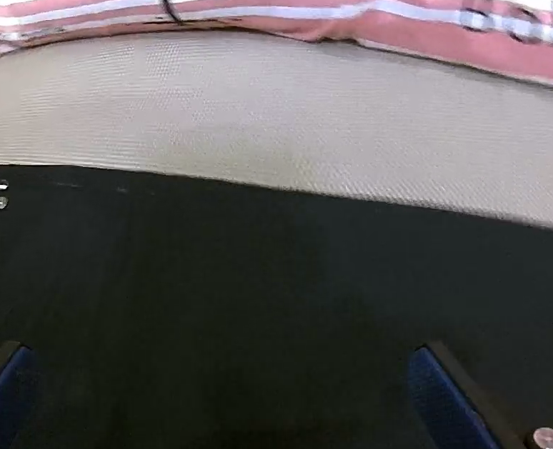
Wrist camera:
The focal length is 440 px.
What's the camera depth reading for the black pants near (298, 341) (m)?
0.171 metres

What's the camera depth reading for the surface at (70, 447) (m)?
0.158 metres

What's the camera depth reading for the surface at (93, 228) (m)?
0.220 metres

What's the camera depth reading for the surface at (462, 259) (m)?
0.174 metres

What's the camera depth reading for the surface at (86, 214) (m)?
0.226 metres

